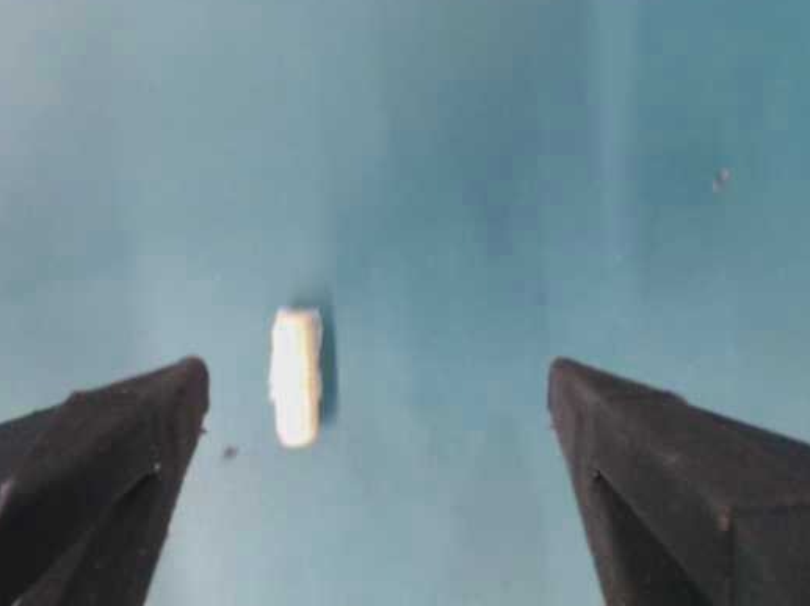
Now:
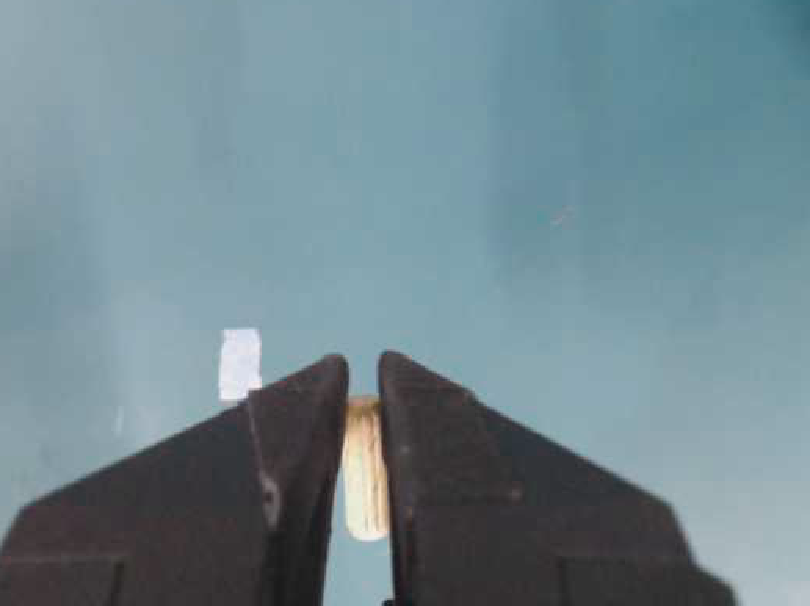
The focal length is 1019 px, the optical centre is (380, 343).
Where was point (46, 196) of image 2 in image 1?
[85, 105]
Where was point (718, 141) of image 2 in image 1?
out of view
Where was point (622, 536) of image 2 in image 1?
on the gripper
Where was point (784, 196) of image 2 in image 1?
out of view
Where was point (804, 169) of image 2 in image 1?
out of view
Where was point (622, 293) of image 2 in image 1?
out of view
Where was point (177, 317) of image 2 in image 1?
[242, 267]
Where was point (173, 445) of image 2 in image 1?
on the gripper
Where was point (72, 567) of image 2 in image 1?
on the gripper
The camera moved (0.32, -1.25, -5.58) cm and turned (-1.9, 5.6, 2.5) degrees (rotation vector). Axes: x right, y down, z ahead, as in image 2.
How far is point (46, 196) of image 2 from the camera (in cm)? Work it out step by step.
Same point in image 1: (85, 105)
Lens distortion: small
Corrected for the turn = (85, 105) rotated by (1.9, -5.6, -2.5) degrees = (-41, 76)
Shift in y = 76 - 196 = -120 px
Pixels from centre = 76 - 343 = -267 px
Depth = (focal length * move down - pixels from centre * move ahead) / shift = (1019 * (-1.25) - (-267) * (-5.58)) / (-120) = (-1273.75 - 1489.86) / (-120) = -2763.61 / (-120) = 23.0 cm
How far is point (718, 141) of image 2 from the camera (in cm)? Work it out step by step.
Same point in image 1: out of view, so can't triangulate
Depth ~ 23.3 cm
